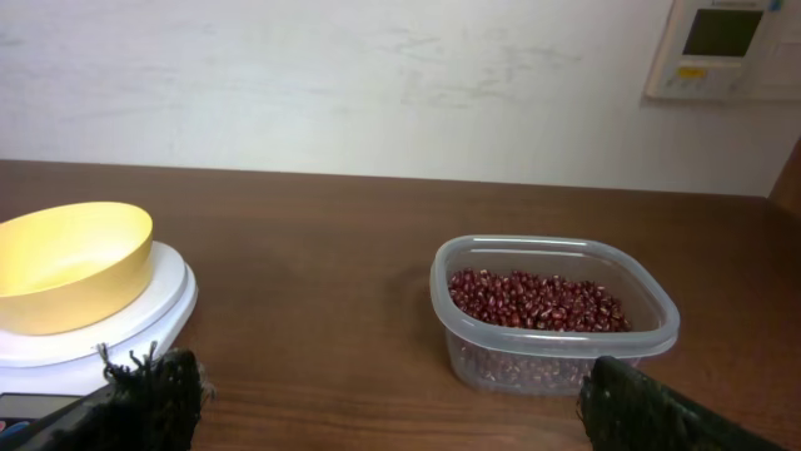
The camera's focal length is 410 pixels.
For the fingertips to be even with the pale yellow bowl at (98,236), the arm must advance 23.0 cm.
For the fingers to line up with the pale yellow bowl at (98,236), the hand should shift 25.2 cm to the left.
